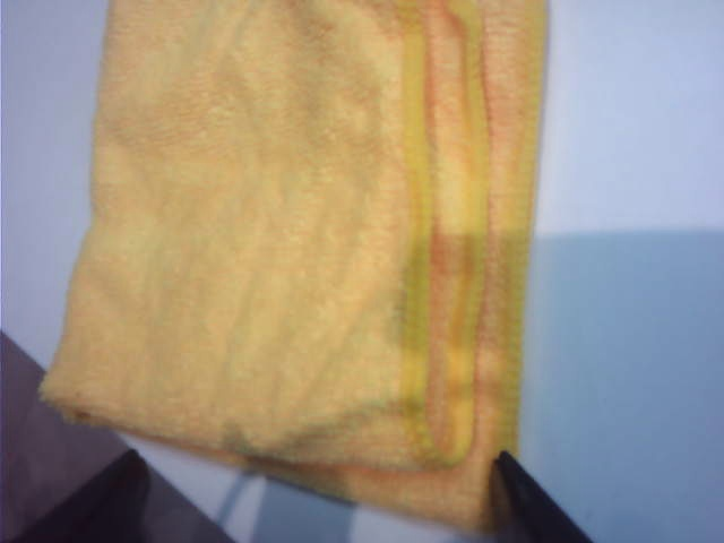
Depth estimate for the spot at column 317, row 260, please. Give it in metres. Round it. -> Its depth is about 0.13 m.
How far into the scene is the spot at column 170, row 40, counting from the camera (metres)? Round it. -> About 0.17 m.
Does the spot at column 234, row 292 lie farther from the camera than the spot at column 444, row 382? True or false? -> True.
Camera-to-spot at column 674, row 184 range (metres)? Round it. -> 0.11 m from the camera.
Has the spot at column 62, row 220 got more than 0.4 m of space between it and the camera? True or false? -> False.
Measure the straight-line distance from the spot at column 234, row 292 to the spot at column 62, row 220. Give it in metres. Round it. -> roughly 0.12 m
